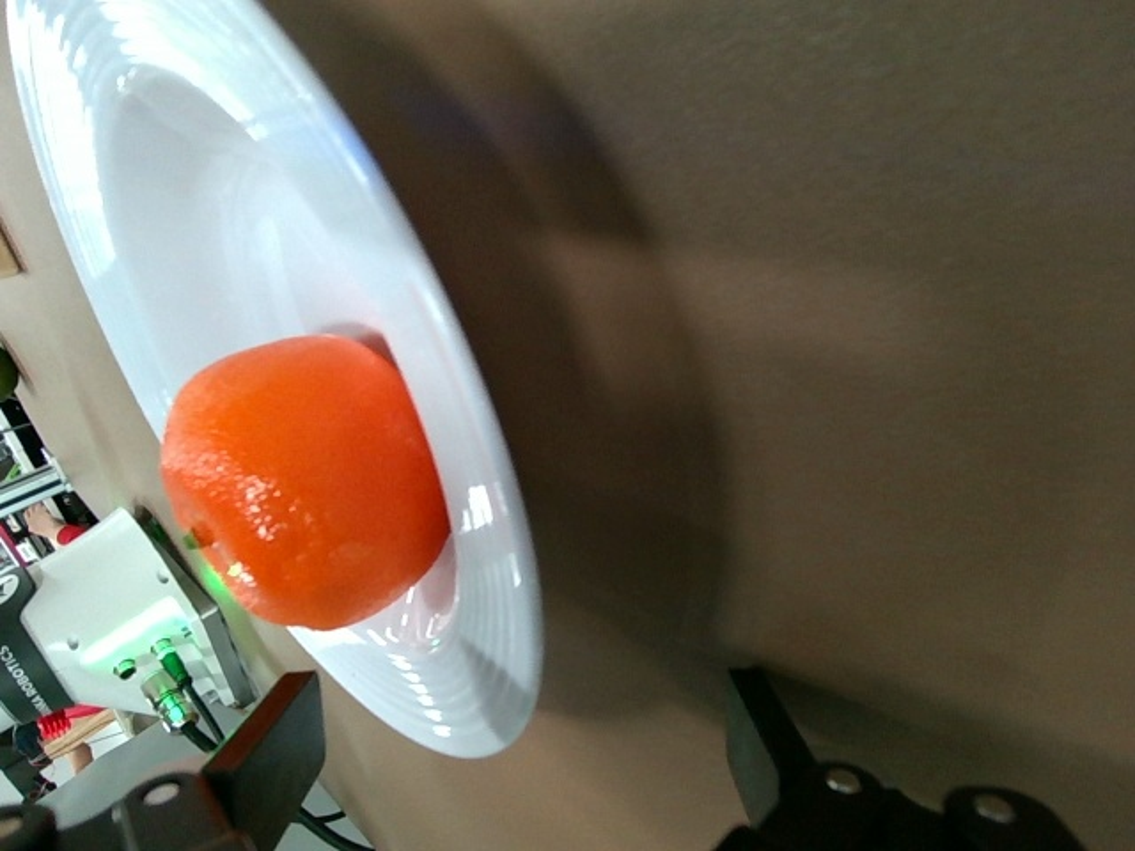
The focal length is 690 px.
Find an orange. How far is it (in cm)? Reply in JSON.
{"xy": [297, 461], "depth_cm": 14.6}
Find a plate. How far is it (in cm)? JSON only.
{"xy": [231, 217], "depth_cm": 19.3}
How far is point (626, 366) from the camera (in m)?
0.130
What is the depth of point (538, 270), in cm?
13.5
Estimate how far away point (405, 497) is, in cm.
15.5
